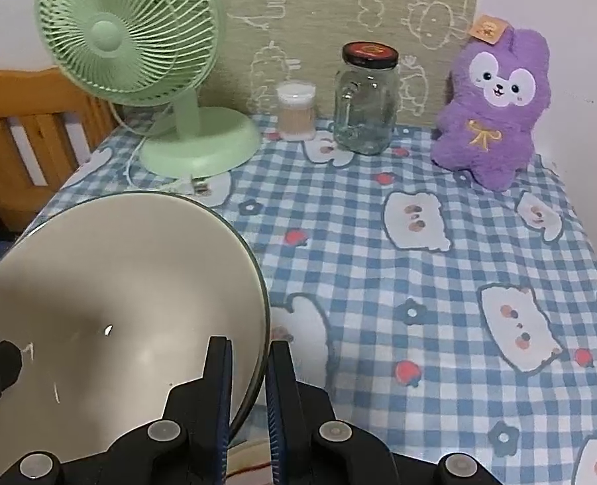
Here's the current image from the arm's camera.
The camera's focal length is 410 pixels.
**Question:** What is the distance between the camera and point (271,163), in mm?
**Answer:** 525 mm

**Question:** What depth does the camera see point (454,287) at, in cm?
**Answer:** 39 cm

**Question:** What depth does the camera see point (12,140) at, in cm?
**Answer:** 71 cm

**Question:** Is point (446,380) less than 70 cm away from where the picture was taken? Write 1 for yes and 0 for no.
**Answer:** 1

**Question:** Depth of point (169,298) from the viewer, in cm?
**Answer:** 17 cm

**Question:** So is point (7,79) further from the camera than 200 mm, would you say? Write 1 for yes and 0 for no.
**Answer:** 1

